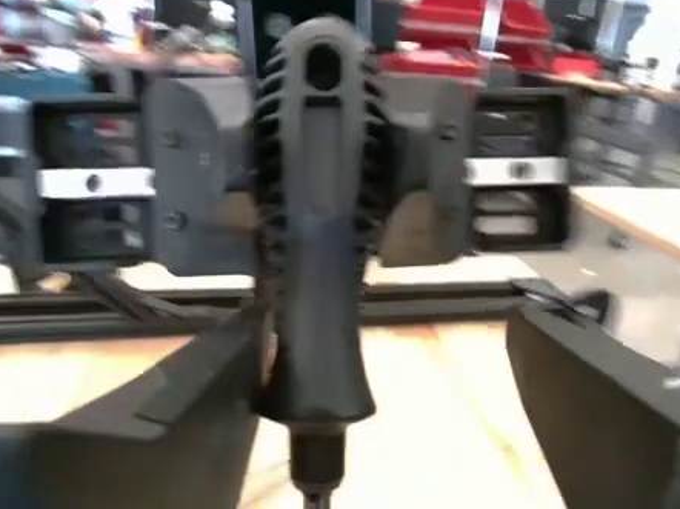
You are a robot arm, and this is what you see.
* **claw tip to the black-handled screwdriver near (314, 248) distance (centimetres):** 2.6
